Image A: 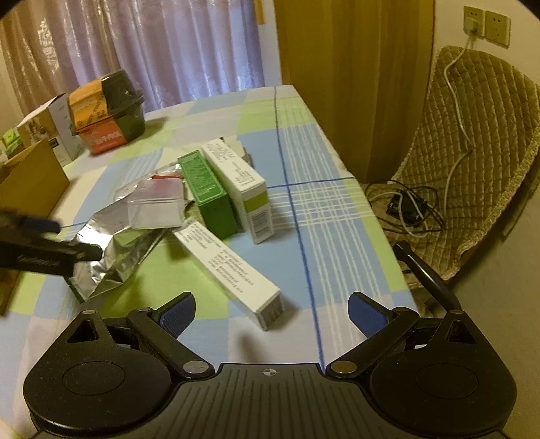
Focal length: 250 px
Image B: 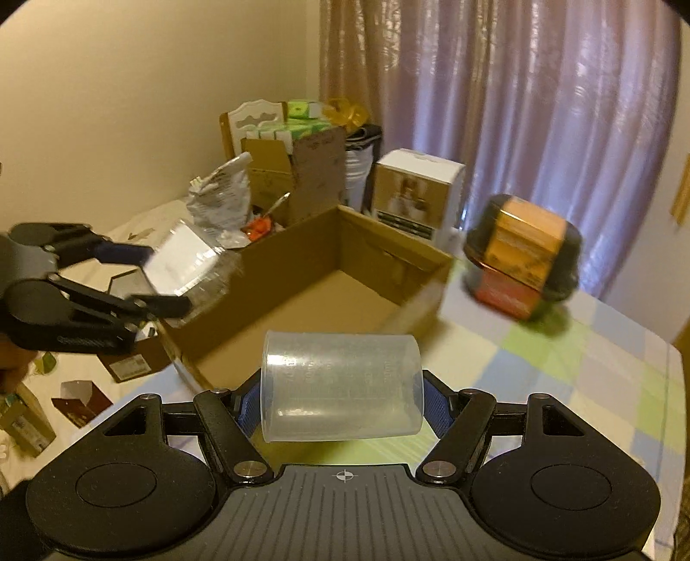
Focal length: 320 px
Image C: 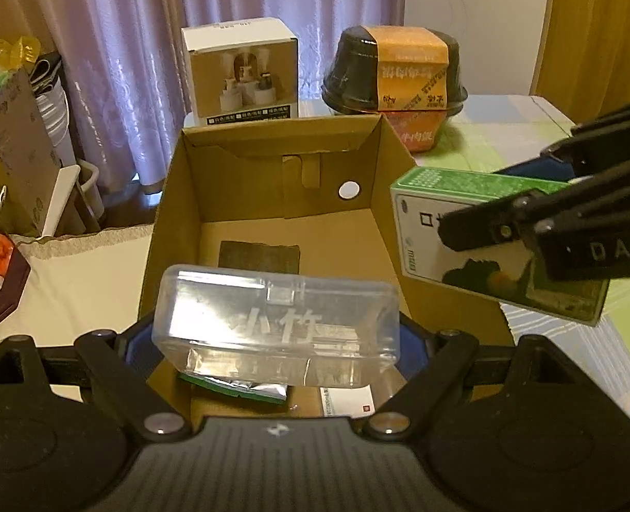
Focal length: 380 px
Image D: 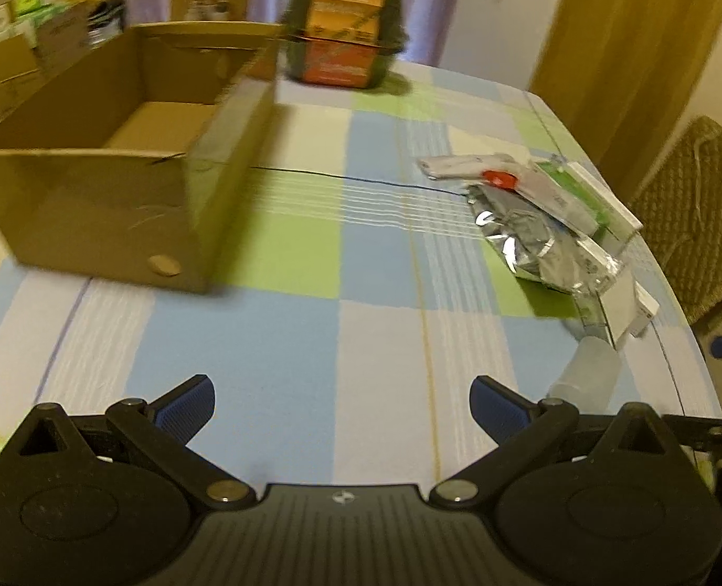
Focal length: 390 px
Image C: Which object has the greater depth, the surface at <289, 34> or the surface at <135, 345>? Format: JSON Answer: {"answer": "surface at <289, 34>"}
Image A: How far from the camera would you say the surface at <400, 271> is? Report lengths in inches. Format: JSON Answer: {"answer_in": 8.7}
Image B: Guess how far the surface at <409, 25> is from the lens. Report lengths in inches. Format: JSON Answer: {"answer_in": 44.6}
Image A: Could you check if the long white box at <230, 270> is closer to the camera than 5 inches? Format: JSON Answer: {"answer": false}
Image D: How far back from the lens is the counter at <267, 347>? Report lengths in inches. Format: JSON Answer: {"answer_in": 10.9}
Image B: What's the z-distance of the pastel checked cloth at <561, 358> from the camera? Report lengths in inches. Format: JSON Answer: {"answer_in": 17.3}
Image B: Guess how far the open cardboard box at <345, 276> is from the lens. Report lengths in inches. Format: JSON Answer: {"answer_in": 22.7}
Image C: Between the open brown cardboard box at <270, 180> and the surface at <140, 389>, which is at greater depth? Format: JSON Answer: {"answer": "open brown cardboard box at <270, 180>"}
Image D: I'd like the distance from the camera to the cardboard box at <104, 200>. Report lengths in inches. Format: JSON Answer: {"answer_in": 8.4}
